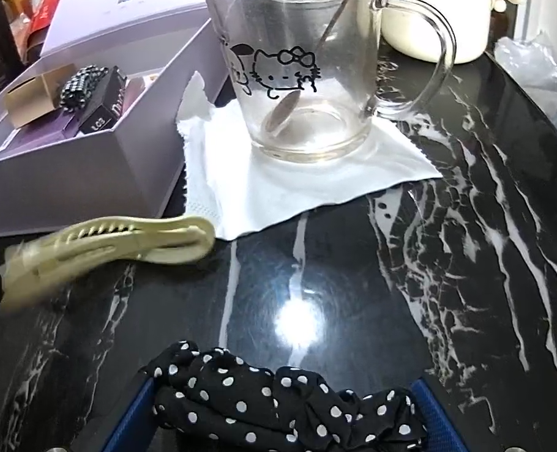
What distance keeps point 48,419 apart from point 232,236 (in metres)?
0.119

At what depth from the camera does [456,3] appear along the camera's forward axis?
22.9 cm

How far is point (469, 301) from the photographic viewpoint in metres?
0.134

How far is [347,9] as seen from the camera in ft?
0.444

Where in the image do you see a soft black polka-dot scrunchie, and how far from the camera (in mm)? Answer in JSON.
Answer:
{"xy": [283, 411], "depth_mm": 91}

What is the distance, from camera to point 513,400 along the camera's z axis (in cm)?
10.3

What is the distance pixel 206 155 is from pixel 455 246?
0.141 m

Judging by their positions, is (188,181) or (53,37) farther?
(53,37)

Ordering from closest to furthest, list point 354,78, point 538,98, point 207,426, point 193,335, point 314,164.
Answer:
point 207,426
point 193,335
point 354,78
point 314,164
point 538,98

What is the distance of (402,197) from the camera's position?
0.582 ft

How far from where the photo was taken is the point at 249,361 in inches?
5.15

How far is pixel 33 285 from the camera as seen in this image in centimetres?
14.4

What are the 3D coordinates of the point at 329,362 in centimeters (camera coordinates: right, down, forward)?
(1.8, 4.8, 12.7)

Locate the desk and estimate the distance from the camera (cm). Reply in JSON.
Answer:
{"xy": [508, 249], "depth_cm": 14.8}

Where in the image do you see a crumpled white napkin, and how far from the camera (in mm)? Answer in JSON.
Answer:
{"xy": [294, 188], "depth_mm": 189}

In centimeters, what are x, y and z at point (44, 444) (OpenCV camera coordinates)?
(-9.8, 8.6, 11.4)

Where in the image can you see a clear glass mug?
(307, 60)

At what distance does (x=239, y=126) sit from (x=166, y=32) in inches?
6.70

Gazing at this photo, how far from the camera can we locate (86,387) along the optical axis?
0.131m

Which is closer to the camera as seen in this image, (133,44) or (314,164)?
(314,164)

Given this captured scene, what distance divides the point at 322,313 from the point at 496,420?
77 mm
